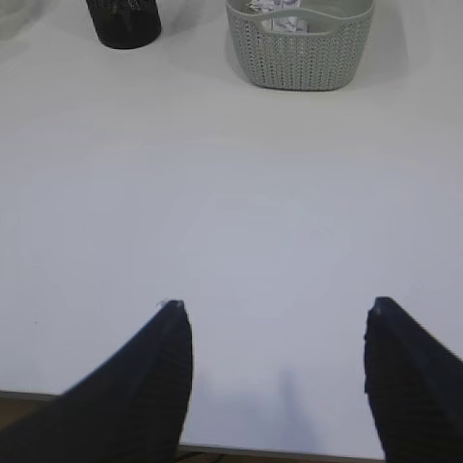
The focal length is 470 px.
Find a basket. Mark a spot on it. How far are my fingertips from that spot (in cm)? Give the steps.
Where the fingertips would meet: pixel (276, 312), depth ~ 12.1 cm
Basket: pixel (300, 53), depth ~ 47.5 cm
Ahead = object depth - fingertip depth = 47.5 - 12.1 = 35.4 cm
Right of the fingertips ~ 2.1 cm
Down from the fingertips ~ -18.5 cm
Distance = sqrt(ahead**2 + right**2 + down**2) = sqrt(35.4**2 + 2.1**2 + (-18.5)**2) = 40.0 cm
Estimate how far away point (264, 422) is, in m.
0.31
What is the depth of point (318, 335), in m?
0.34
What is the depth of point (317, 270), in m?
0.38
